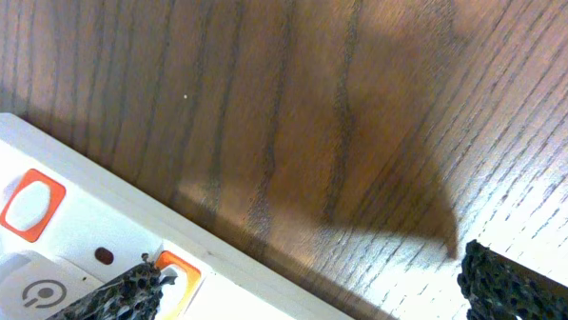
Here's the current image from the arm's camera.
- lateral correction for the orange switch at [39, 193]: left
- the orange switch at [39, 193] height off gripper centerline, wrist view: 2.2 cm up
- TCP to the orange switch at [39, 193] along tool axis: 1.7 cm
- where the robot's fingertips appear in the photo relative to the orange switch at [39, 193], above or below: below
